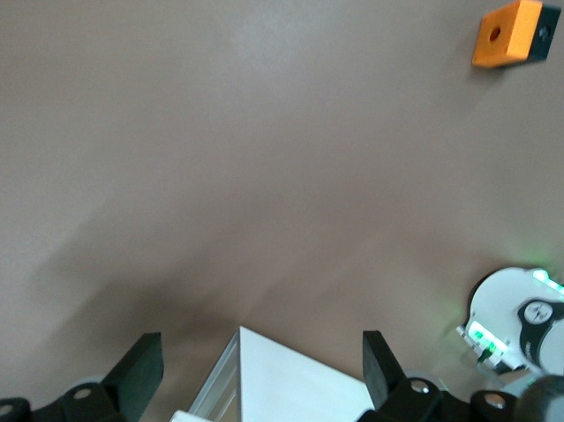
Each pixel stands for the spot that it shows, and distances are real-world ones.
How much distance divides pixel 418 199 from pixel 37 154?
59.9 centimetres

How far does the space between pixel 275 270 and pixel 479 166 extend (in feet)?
1.300

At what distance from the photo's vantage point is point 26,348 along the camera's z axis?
554 mm

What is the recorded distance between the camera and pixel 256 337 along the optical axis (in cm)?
58.6

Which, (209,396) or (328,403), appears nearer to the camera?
(328,403)

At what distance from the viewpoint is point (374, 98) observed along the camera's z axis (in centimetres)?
53.5

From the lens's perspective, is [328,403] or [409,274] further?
[409,274]

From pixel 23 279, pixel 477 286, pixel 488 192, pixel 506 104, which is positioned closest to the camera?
pixel 23 279

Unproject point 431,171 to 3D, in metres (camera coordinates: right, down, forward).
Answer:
(0.254, -0.068, 0.577)

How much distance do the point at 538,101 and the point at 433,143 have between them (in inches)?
7.79

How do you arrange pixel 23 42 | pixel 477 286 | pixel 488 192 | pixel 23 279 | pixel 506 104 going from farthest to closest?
pixel 477 286 → pixel 488 192 → pixel 506 104 → pixel 23 279 → pixel 23 42

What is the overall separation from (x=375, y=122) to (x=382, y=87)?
0.053 meters

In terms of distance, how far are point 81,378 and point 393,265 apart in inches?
22.65

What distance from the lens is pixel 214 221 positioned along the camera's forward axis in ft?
1.798

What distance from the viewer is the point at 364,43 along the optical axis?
513 millimetres

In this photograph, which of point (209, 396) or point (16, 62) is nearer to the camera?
point (16, 62)

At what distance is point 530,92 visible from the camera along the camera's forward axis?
0.566 m

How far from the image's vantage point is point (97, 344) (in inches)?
22.41

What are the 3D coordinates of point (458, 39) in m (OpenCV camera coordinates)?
(0.277, -0.270, 0.529)

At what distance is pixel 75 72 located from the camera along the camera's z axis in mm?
470

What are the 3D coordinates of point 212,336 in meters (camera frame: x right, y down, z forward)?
(-0.122, 0.219, 0.595)

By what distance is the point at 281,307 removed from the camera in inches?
23.61

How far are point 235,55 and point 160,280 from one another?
1.216 ft
